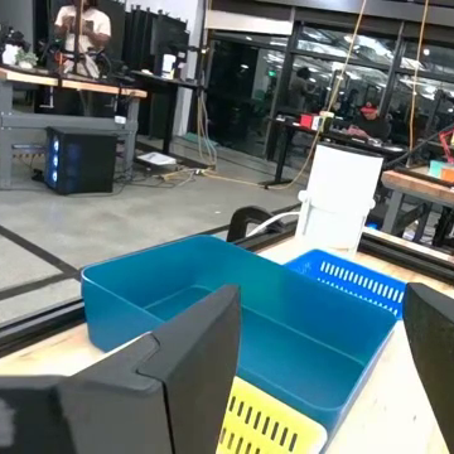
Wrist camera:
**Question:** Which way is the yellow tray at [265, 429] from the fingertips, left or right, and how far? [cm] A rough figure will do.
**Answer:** 3cm left or so.

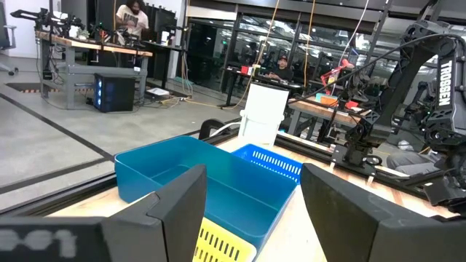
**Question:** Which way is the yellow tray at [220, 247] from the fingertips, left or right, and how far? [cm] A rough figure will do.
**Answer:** 3cm left or so.

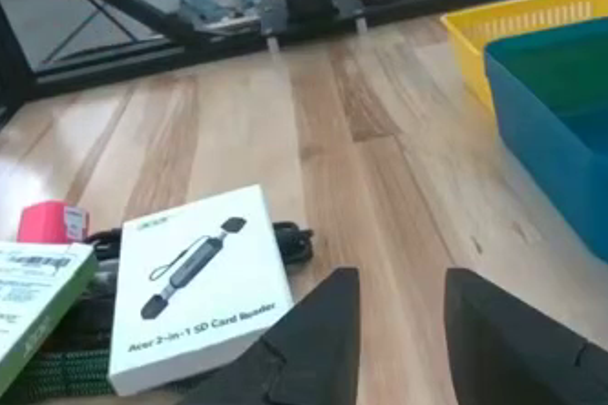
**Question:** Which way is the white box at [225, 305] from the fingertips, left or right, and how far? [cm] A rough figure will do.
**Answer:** 7cm left or so.

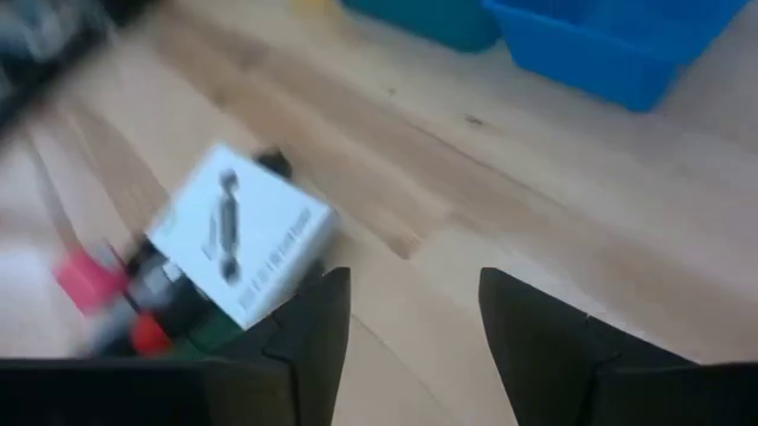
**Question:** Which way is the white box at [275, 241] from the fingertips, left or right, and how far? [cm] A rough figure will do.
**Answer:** 7cm left or so.

